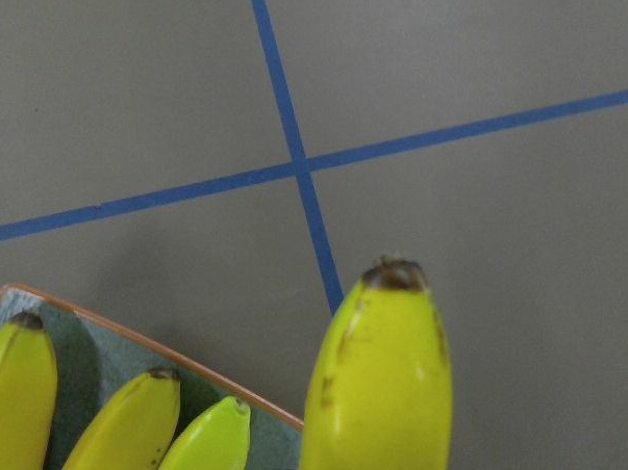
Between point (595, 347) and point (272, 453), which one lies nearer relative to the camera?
point (272, 453)

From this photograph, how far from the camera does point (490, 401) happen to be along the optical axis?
11.38 inches

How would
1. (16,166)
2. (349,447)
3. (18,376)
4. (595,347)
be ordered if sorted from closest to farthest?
(349,447), (18,376), (595,347), (16,166)

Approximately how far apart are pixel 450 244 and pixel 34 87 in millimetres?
303

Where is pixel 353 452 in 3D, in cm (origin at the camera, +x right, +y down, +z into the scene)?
(0.9, 5.0, 11.1)

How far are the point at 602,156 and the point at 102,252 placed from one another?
341mm

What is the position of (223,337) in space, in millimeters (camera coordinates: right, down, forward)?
(-55, 63, 297)

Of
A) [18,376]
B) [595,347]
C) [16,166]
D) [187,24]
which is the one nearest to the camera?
[18,376]

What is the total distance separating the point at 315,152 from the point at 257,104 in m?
0.053

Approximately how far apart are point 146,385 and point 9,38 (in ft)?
0.930

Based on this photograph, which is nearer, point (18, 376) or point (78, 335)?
point (18, 376)

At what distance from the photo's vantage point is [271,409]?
0.230 metres

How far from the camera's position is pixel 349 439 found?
0.112 m

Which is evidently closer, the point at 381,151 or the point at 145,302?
the point at 145,302

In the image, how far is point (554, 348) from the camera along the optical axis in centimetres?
29.8

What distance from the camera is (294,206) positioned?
1.044 feet

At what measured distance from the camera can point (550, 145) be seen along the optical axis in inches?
13.07

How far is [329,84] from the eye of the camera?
1.118 feet

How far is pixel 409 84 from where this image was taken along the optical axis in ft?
1.122

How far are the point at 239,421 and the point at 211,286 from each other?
106mm

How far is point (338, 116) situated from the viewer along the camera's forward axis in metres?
0.335

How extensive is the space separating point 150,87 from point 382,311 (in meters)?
0.280

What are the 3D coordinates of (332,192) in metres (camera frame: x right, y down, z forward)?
(0.012, -0.028, 0.321)
